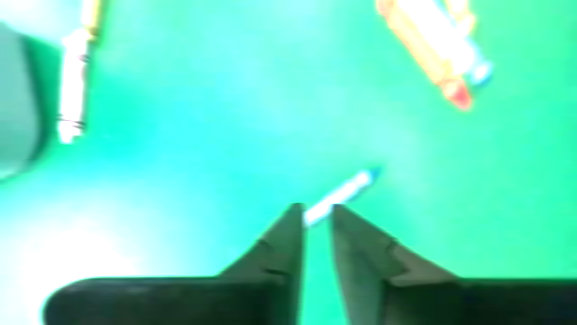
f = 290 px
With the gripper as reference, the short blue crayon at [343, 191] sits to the right.
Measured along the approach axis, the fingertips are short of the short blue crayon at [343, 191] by 3.2 in.
